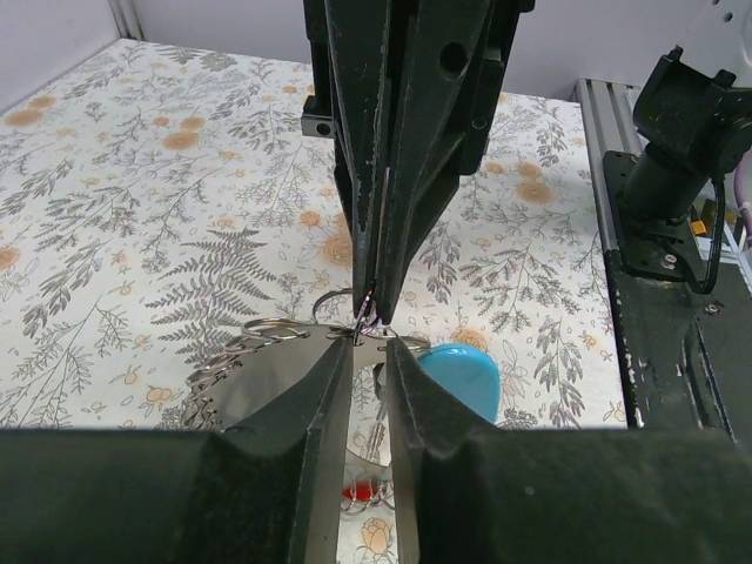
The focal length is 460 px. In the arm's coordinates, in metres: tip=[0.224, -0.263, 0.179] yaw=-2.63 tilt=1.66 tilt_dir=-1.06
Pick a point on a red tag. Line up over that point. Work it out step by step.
Red tag: pixel (362, 487)
Where the gripper would land: (362, 518)
Gap right in the picture ≈ 0.000 m
Gap up in the picture ≈ 0.016 m
Picture right, in the arm's axes = (cos(yaw), sin(yaw)) = (cos(-2.63), sin(-2.63)) = (-0.872, -0.490)
Picture up, in the arm's axes = (-sin(yaw), cos(yaw)) = (0.490, -0.872)
Move = gap right × picture right + gap up × picture up = 0.000 × (-0.872, -0.490) + 0.016 × (0.490, -0.872) = (0.008, -0.014) m
Target = tip + move = (0.224, -0.263) + (0.008, -0.014) = (0.232, -0.277) m
Length of the move = √(0.008² + (-0.014)²) = 0.016 m
Lined up before the move (within 0.02 m)? 0.016 < 0.02, so yes
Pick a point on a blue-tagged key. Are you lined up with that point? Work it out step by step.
Blue-tagged key: pixel (461, 374)
Where the gripper would land: (362, 518)
Gap right in the picture ≈ 0.035 m
Gap up in the picture ≈ 0.003 m
Picture right, in the arm's axes = (cos(yaw), sin(yaw)) = (cos(-2.63), sin(-2.63)) = (-0.872, -0.490)
Picture up, in the arm's axes = (-sin(yaw), cos(yaw)) = (0.490, -0.872)
Move = gap right × picture right + gap up × picture up = 0.035 × (-0.872, -0.490) + 0.003 × (0.490, -0.872) = (-0.029, -0.020) m
Target = tip + move = (0.224, -0.263) + (-0.029, -0.020) = (0.195, -0.283) m
Length of the move = √((-0.029)² + (-0.020)²) = 0.035 m
Lined up (within 0.02 m)? 0.035 ≥ 0.02, so no
